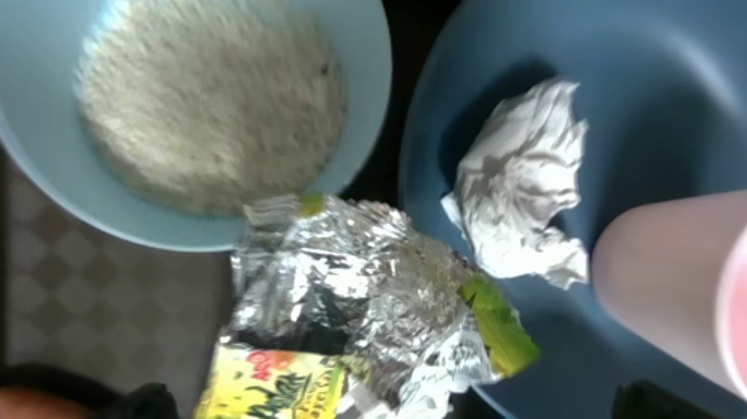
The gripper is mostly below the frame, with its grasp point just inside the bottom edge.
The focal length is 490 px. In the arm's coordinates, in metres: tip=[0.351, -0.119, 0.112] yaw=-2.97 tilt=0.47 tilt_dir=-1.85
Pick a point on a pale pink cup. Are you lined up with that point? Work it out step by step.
Pale pink cup: pixel (731, 277)
Spot straight below the gripper: (344, 327)
Error right in the image ~ 0.106 m
Error up in the image ~ 0.021 m
Image right, in the arm's axes = (cos(yaw), sin(yaw)) = (cos(-2.97), sin(-2.97)) = (-0.985, -0.171)
Image up, in the arm's axes = (-sin(yaw), cos(yaw)) = (0.171, -0.985)
Move = error right * image right + error up * image up = 0.106 * (-0.985, -0.171) + 0.021 * (0.171, -0.985) = (-0.101, -0.039) m
New position = tip + move = (0.351, -0.119) + (-0.101, -0.039) = (0.250, -0.158) m
Length of the move = sqrt((-0.101)**2 + (-0.039)**2) = 0.108 m
Lined up (within 0.02 m)? 0.108 >= 0.02, so no
